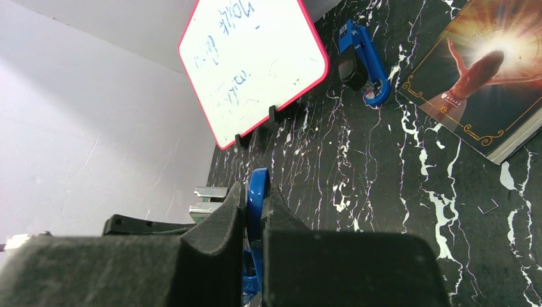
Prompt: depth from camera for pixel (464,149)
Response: The depth is 10.1 inches.

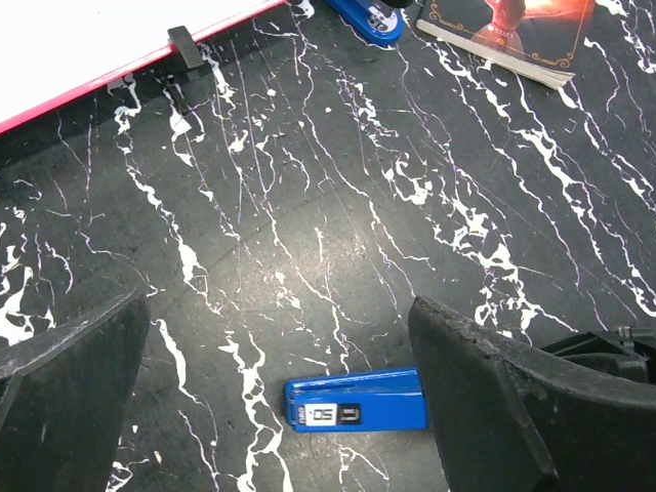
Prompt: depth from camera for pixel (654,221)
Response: The depth is 16.5 inches.

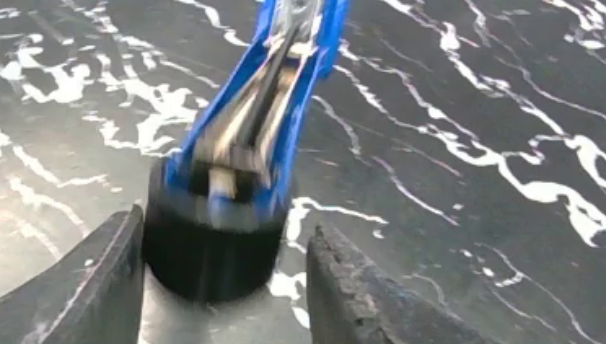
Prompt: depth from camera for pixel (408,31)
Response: The depth is 16.8 inches.

